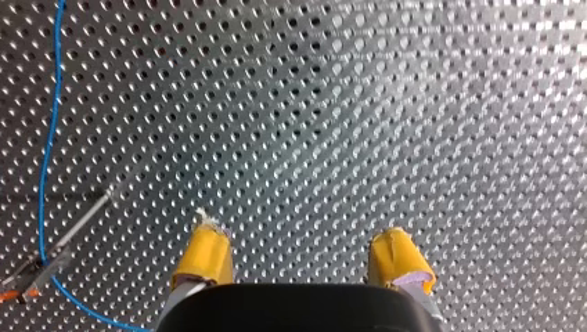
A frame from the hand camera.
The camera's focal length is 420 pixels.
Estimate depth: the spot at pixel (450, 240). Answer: 45.2 cm
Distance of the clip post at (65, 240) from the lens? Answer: 35.1 cm
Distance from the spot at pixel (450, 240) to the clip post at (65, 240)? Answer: 37.4 cm
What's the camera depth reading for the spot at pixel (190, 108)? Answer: 39.8 cm
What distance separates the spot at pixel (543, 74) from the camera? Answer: 38.3 cm
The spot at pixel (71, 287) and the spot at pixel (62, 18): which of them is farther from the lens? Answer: the spot at pixel (71, 287)
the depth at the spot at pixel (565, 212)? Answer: 43.7 cm
